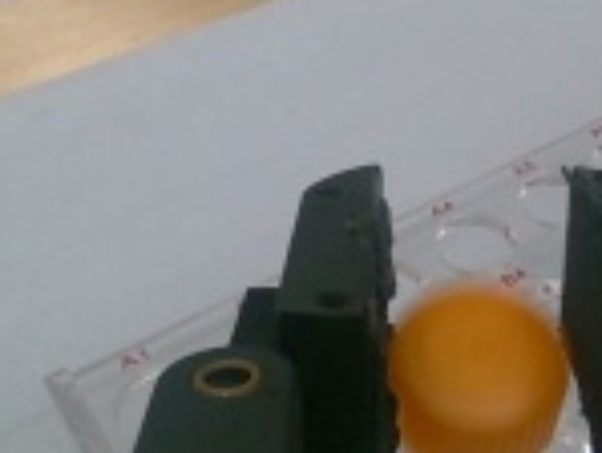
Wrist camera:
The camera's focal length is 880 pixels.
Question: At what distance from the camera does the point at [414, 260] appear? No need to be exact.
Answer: Approximately 18 cm

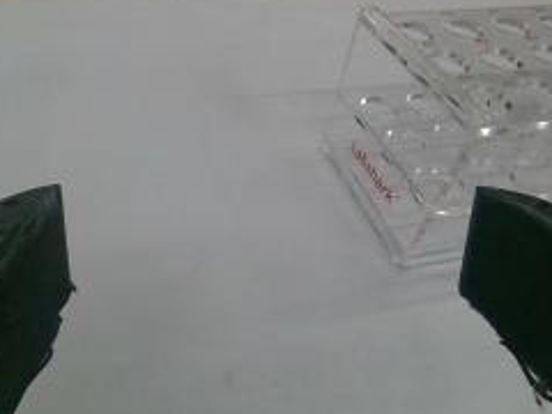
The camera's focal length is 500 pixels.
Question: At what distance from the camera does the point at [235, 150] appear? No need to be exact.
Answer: Approximately 25 cm

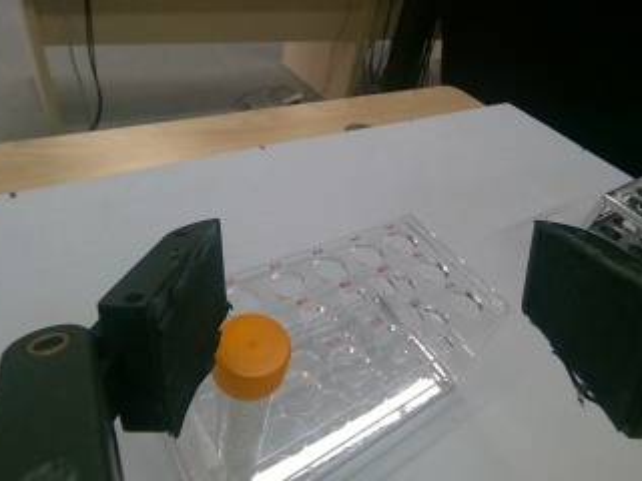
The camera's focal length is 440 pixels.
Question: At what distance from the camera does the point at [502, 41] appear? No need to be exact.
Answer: Approximately 126 cm

